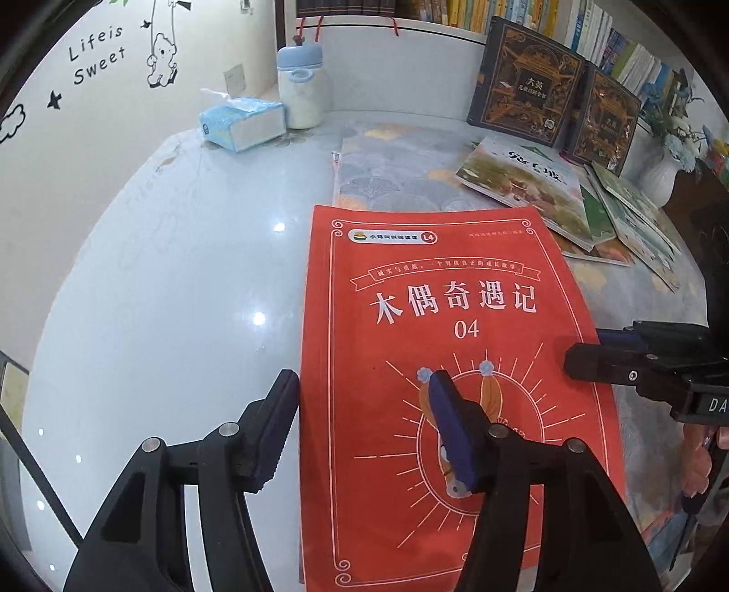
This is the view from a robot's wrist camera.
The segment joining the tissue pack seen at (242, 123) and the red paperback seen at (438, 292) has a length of 34 centimetres.
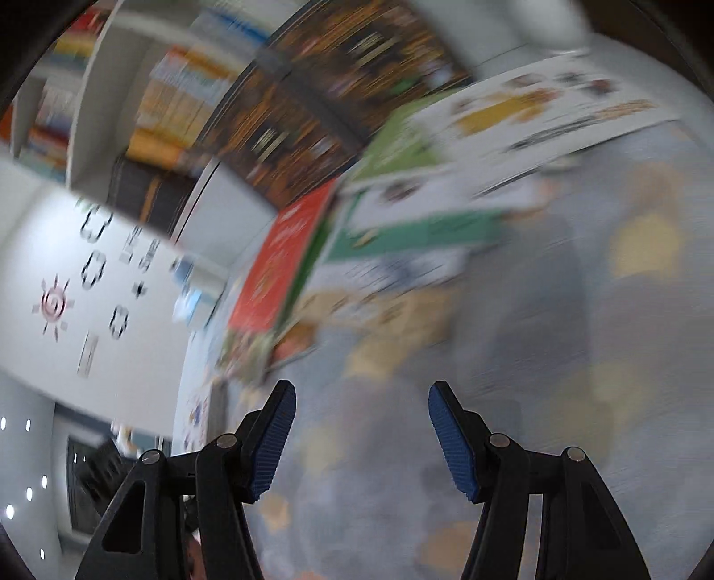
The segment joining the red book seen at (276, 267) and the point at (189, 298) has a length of 50 centimetres.
